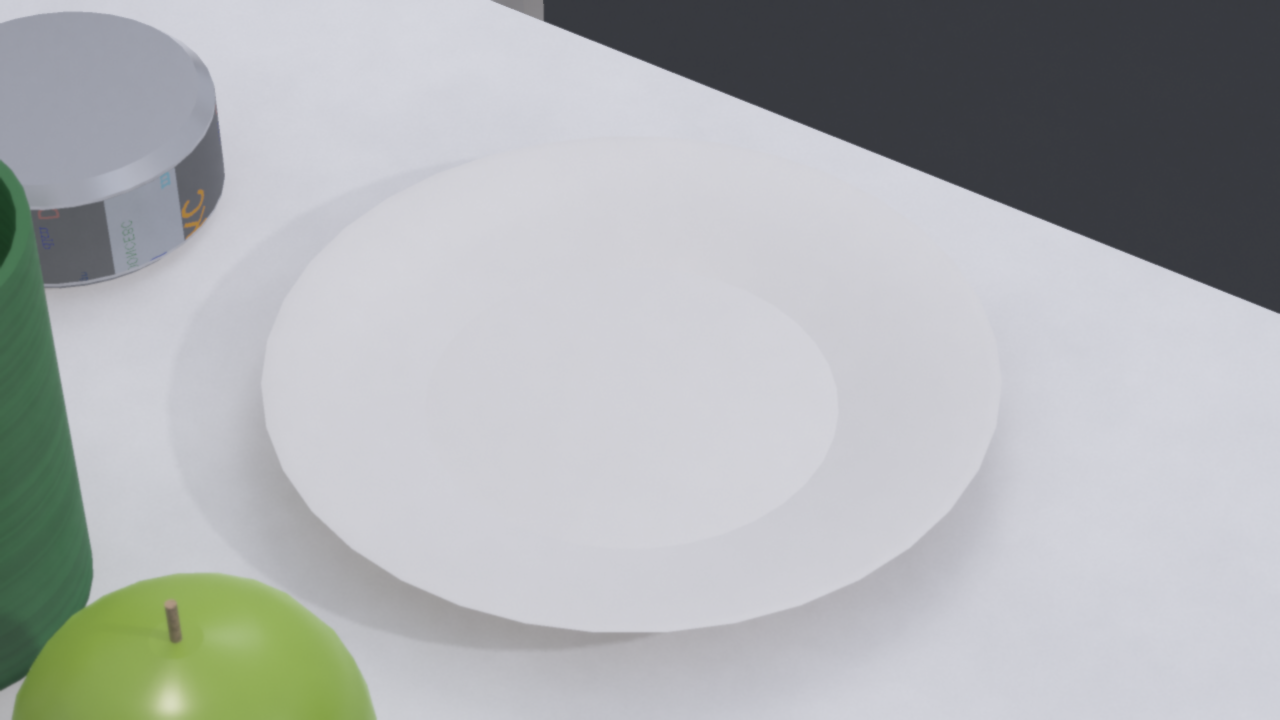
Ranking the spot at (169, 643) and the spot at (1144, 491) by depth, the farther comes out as the spot at (1144, 491).
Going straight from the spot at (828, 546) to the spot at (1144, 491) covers 3.4 inches.
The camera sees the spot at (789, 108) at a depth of 77.0 inches.
